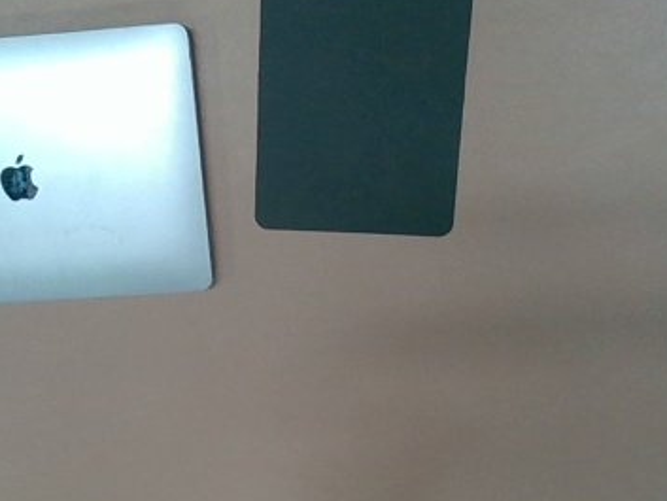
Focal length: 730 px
Question: Camera distance of the laptop at (x=12, y=167)?
[A] 168 centimeters
[B] 100 centimeters
[C] 60 centimeters
[D] 36 centimeters
Answer: [C]

Question: Checking: how far is the surface at (x=291, y=288) from my camera right now?
[A] 117 centimeters
[B] 63 centimeters
Answer: [B]

Question: Are the camera and the surface at (x=189, y=242) separated by more than 30 centimeters?
[A] Yes
[B] No
Answer: [A]

Question: Find the distance between the surface at (x=609, y=140) and the camera.
[A] 61 centimeters
[B] 106 centimeters
Answer: [A]

Question: Need depth of the surface at (x=543, y=17) from the camera.
[A] 254 centimeters
[B] 59 centimeters
[C] 157 centimeters
[D] 96 centimeters
Answer: [B]

Question: Tell me how far it is between the laptop at (x=12, y=167) and the surface at (x=284, y=292).
[A] 25 centimeters
[B] 44 centimeters
Answer: [A]

